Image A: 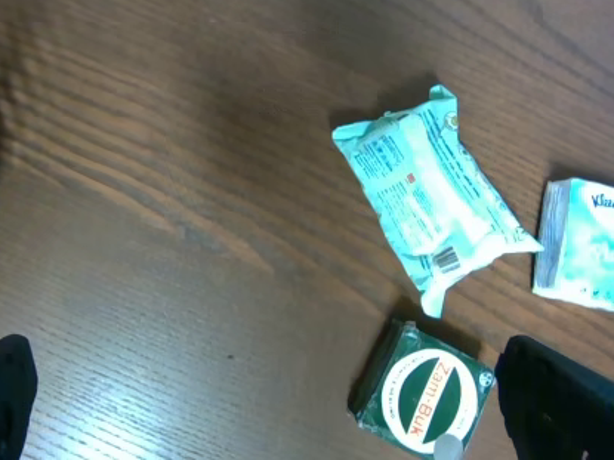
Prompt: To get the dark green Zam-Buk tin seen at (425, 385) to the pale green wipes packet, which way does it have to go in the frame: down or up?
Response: up

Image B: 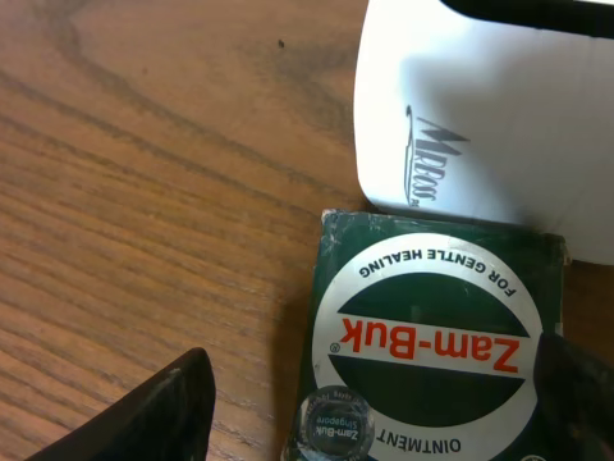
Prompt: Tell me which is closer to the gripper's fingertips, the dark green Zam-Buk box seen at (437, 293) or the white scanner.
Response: the dark green Zam-Buk box

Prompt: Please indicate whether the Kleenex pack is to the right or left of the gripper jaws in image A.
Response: right

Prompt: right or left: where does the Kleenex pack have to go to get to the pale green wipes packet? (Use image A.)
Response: left

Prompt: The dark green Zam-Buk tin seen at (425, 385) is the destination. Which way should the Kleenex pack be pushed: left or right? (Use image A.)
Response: left

